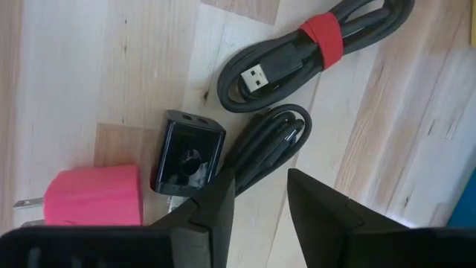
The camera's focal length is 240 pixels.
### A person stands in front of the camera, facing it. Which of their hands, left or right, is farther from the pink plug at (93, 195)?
Left.

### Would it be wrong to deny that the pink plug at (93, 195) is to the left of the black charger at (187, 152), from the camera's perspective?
Yes.

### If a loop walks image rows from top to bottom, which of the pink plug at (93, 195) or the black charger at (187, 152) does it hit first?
The black charger.

